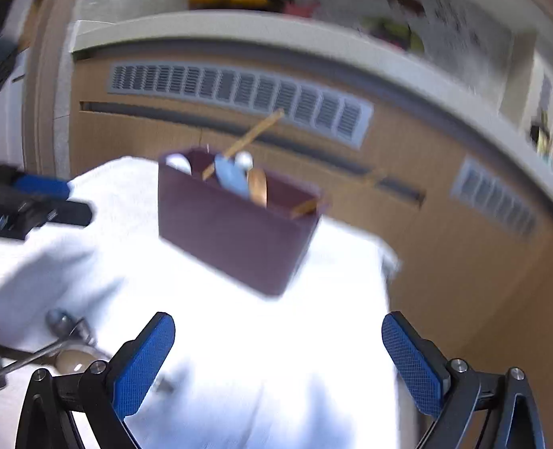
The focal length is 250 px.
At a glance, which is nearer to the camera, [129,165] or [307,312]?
[307,312]

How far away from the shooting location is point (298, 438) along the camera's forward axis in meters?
0.14

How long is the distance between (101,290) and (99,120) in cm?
52.4

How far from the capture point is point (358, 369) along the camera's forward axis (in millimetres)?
203

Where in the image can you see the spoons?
(60, 350)

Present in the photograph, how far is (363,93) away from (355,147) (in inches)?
3.84

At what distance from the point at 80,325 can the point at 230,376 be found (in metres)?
0.15

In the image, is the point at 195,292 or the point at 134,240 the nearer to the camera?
the point at 195,292

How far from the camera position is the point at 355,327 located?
250mm

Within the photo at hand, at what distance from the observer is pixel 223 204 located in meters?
0.23

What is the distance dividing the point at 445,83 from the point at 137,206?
522 mm

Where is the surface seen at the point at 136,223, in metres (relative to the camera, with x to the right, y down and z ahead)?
(-0.192, -0.004, 0.300)

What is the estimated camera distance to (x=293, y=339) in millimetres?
220

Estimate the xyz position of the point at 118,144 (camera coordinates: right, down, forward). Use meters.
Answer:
(-0.389, -0.206, 0.497)

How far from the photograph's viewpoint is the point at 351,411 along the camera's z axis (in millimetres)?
162

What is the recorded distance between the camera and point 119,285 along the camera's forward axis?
0.691 feet

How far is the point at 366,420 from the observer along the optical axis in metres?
0.15

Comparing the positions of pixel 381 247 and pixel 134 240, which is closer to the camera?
pixel 134 240
